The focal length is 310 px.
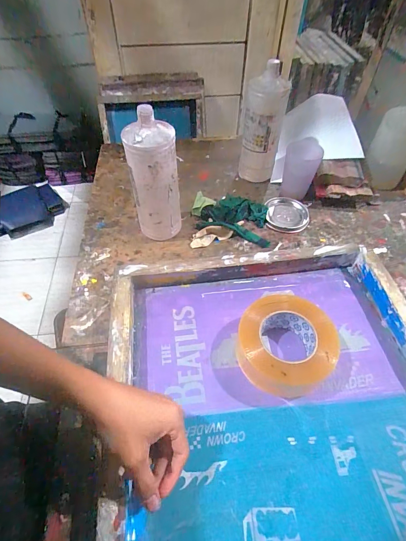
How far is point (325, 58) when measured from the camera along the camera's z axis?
4.790 feet

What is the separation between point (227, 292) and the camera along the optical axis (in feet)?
1.746

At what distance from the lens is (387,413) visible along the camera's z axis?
40.6cm

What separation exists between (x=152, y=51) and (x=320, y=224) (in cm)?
129.5

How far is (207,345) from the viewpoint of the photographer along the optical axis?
469 mm

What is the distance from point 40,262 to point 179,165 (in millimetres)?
914

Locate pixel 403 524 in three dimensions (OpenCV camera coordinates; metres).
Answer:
(0.219, 0.278, 0.334)

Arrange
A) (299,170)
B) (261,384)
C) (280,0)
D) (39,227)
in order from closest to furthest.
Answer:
(261,384) → (299,170) → (280,0) → (39,227)

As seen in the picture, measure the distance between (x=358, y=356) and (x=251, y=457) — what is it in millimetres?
215

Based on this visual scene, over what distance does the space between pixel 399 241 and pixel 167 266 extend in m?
0.454

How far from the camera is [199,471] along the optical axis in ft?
1.203

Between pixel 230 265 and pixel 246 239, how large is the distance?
0.357 ft

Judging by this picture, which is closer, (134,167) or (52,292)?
(134,167)

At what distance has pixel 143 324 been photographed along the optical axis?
0.492 metres

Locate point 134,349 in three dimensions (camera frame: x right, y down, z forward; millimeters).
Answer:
(-106, 121, 471)

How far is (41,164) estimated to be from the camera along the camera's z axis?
162.9 centimetres

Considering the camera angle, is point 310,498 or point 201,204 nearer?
point 310,498

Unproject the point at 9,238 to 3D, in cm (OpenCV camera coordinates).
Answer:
(-91.9, -15.4, 144.7)

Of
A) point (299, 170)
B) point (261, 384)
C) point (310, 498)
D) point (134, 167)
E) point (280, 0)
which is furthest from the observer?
point (280, 0)

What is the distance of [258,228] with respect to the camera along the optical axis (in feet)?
2.025

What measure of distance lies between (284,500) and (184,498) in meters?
0.115

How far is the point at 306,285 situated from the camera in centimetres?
53.6

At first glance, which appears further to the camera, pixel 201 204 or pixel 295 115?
pixel 295 115
